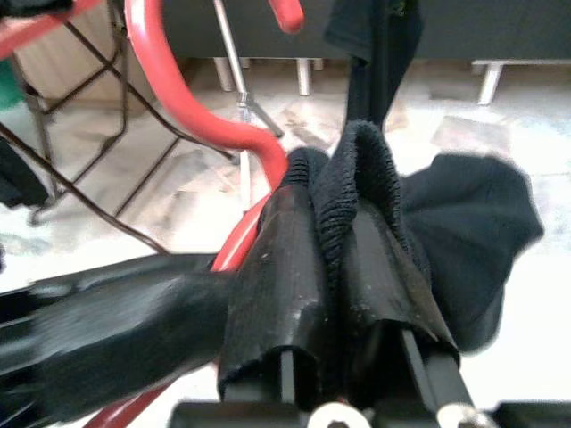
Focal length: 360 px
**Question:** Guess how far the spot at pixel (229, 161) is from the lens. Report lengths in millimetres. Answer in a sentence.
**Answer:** The distance between the camera and the spot at pixel (229, 161) comes out to 1243 mm.

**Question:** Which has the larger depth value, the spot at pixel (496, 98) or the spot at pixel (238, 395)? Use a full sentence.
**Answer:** When the spot at pixel (496, 98) and the spot at pixel (238, 395) are compared by camera distance, the farther is the spot at pixel (496, 98).

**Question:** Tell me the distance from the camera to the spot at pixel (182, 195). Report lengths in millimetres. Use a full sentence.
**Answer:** The spot at pixel (182, 195) is at a depth of 1164 mm.

